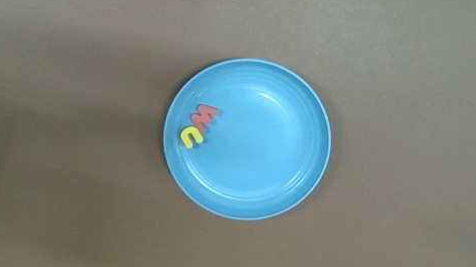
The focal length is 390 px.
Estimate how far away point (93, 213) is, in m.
0.53
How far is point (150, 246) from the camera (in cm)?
53.5
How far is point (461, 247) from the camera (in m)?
0.49
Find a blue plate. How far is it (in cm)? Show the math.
Position in the image: (248, 127)
Edges: (168, 112), (326, 165)
Apparent span = √((326 − 168)² + (165 − 112)²) = 167 px
Real span ≈ 19.8 cm
Distance from the camera = focal length × real span / apparent span = 390 × 19.8 / 167 = 46.2 cm
